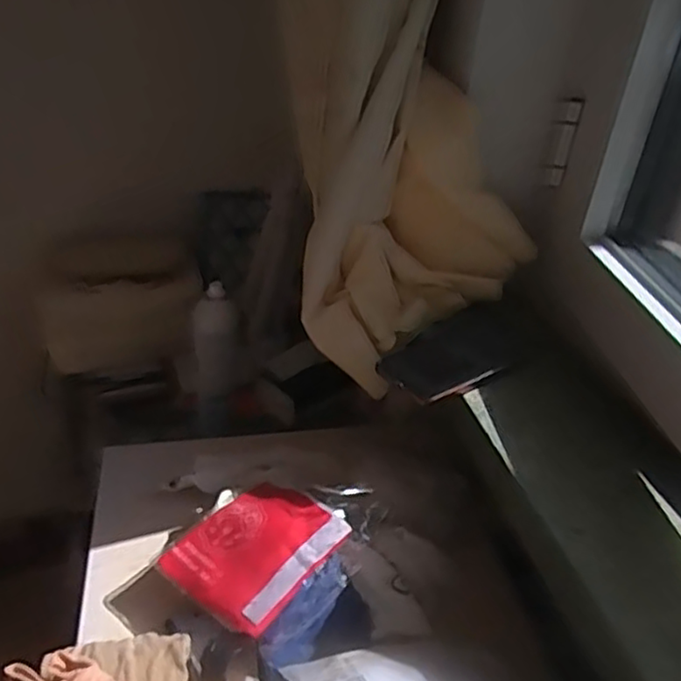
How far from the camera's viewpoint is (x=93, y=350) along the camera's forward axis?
102.1 centimetres

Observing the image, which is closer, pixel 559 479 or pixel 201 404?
pixel 559 479

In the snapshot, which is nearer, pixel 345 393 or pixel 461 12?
pixel 461 12

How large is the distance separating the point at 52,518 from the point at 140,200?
75.2cm

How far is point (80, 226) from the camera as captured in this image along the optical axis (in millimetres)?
1037

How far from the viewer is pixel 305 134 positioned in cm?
67.0

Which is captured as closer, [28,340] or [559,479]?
[559,479]

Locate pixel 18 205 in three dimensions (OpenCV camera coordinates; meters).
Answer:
(-0.461, -0.194, 0.959)

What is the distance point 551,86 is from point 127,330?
0.689m

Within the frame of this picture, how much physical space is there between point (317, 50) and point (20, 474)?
3.353 feet

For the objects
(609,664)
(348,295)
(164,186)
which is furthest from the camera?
(164,186)

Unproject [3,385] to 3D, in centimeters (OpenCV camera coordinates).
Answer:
(-54.1, 7.2, 107.4)

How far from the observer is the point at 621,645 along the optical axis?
0.423m

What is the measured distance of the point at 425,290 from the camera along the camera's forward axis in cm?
71.6

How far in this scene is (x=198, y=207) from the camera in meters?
1.100

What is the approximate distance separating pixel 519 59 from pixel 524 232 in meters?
0.174

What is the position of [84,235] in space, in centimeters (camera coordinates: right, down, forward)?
(-40.3, -16.6, 105.4)

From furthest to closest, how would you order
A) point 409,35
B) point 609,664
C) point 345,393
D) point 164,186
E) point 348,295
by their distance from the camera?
point 164,186 > point 345,393 > point 348,295 > point 409,35 > point 609,664

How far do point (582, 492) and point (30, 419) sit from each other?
956 millimetres

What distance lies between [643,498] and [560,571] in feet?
0.365

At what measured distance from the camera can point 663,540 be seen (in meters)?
0.495

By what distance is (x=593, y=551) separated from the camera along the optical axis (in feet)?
1.587

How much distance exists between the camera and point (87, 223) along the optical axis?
3.422 ft
